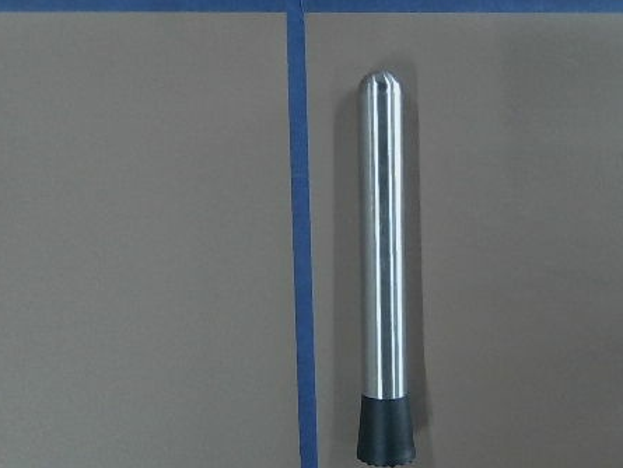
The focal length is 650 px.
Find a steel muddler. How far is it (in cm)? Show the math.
Pixel: (382, 293)
Opposite edges: (386, 72), (386, 465)
Apparent size = 465 - 72 = 393 px
True size ≈ 20.8 cm
Depth = focal length × true size / apparent size = 650 × 20.8 / 393 = 34.4 cm
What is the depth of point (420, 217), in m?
0.365
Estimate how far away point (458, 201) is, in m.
0.367
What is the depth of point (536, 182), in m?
0.371
